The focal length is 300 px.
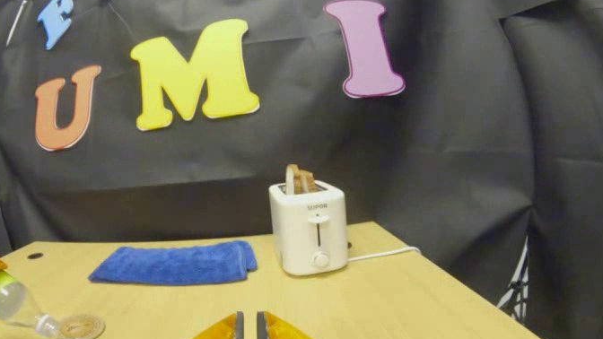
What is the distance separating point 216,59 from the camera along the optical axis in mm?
674

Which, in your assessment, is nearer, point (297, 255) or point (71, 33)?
point (297, 255)

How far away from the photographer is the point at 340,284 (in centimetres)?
43.7

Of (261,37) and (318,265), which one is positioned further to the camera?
(261,37)

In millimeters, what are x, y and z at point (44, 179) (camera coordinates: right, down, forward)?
(-810, 5, 683)

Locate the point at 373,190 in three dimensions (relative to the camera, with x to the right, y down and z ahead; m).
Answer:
(0.177, 0.053, 0.708)

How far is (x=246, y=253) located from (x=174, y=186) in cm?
27.7

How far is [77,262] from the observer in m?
0.540

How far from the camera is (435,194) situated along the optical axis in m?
0.671

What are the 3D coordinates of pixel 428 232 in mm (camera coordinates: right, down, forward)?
(325, 165, 681)

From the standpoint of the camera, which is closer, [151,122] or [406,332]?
[406,332]

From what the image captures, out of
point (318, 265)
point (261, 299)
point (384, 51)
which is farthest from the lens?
point (384, 51)

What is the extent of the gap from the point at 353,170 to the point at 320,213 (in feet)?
0.830

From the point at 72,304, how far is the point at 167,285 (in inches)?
7.40

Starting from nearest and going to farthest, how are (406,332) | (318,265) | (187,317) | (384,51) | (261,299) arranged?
(406,332) → (187,317) → (261,299) → (318,265) → (384,51)

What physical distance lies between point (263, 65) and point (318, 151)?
263 millimetres

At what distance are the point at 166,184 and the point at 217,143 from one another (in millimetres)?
178

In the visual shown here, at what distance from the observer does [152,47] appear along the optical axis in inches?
26.83

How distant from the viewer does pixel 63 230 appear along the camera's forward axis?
0.715m

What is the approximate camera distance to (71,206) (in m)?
0.700

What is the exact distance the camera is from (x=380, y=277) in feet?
1.463

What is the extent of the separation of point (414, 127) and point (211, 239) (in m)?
0.585

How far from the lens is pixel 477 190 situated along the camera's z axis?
2.120ft
